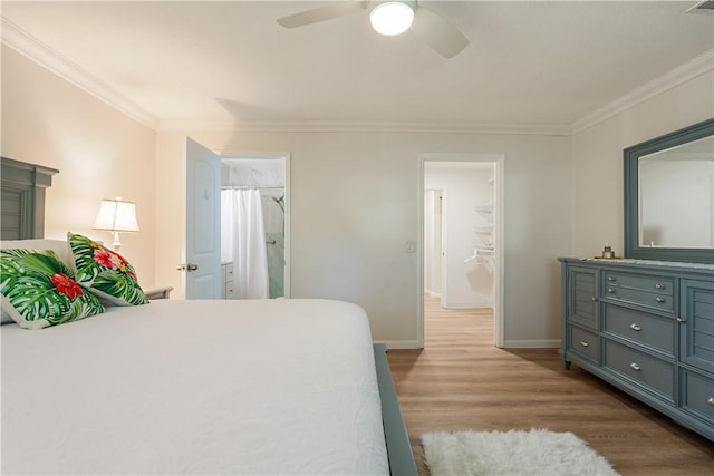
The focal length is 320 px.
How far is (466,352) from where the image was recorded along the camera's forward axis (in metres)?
3.23

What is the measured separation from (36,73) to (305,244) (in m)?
2.26

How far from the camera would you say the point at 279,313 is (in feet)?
4.66

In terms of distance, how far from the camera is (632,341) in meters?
2.16

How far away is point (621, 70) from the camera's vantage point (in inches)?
91.0

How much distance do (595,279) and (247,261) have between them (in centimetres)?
422

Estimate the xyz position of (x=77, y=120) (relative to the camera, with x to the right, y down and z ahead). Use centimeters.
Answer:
(-202, -85, 235)

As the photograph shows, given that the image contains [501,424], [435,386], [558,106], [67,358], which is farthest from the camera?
[558,106]

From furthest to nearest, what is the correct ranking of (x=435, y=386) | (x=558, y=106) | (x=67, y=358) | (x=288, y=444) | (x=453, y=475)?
(x=558, y=106) → (x=435, y=386) → (x=453, y=475) → (x=67, y=358) → (x=288, y=444)

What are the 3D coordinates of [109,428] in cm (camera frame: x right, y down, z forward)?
(-41, 32, 54)

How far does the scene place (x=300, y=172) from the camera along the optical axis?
3338mm

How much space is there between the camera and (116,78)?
2441mm

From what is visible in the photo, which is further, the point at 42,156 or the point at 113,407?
the point at 42,156

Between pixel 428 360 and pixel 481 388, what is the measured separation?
0.64 m

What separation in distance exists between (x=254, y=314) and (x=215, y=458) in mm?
957

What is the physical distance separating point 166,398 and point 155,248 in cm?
312

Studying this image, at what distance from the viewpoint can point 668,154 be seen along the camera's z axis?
2371 mm

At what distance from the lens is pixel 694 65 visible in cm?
218

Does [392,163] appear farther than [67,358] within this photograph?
Yes

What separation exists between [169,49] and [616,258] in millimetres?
3627

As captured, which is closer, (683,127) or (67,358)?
(67,358)

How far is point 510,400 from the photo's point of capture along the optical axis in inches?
88.7

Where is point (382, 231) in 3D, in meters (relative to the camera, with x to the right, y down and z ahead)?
(0.26, -0.07, 3.37)
